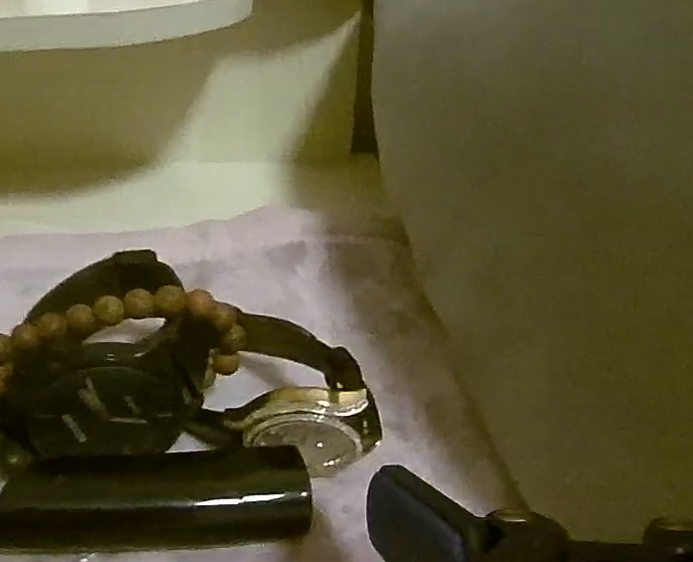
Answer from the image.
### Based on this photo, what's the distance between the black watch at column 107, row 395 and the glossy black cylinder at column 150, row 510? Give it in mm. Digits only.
32

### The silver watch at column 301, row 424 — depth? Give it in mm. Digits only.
184

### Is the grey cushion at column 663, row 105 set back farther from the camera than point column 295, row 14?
no

